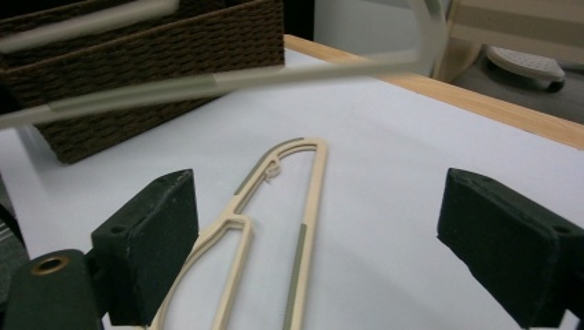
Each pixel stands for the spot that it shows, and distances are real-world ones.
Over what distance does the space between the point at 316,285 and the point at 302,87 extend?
330 millimetres

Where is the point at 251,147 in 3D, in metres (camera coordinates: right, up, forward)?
(-0.051, 0.021, 0.379)

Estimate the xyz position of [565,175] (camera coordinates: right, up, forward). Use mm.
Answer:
(286, -11, 310)

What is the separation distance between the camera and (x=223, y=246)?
27.4 cm

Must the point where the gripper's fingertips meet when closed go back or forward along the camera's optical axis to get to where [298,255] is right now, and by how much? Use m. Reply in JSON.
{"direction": "forward", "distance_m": 0.143}

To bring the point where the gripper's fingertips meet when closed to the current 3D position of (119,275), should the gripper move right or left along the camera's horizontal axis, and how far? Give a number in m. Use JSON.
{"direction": "left", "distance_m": 0.046}

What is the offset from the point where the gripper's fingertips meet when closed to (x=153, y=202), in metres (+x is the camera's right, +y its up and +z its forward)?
(-0.044, -0.003, -0.037)

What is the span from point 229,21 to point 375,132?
0.260 m

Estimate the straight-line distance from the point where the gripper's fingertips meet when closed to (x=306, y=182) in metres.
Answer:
0.218

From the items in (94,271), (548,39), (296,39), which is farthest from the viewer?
(548,39)

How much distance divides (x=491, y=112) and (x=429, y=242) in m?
0.281

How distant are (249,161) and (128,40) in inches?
7.96

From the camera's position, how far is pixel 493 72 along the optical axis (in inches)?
66.12

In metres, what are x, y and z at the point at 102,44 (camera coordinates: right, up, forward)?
(-0.214, 0.136, 0.337)

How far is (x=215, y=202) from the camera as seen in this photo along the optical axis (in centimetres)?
31.4

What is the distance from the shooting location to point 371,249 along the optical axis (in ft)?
0.861

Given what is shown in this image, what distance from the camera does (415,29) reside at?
1391 mm

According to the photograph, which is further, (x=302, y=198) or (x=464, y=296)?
(x=302, y=198)

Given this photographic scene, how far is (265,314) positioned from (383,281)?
0.097 m

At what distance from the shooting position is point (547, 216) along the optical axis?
67mm

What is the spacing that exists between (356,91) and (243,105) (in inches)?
6.92

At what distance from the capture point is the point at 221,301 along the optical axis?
23.0 centimetres

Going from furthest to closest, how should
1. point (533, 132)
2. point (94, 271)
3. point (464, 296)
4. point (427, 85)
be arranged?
point (427, 85) → point (533, 132) → point (464, 296) → point (94, 271)

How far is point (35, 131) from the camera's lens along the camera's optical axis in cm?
44.0

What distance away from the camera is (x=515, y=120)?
415mm

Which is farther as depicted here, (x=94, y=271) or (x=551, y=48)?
(x=551, y=48)
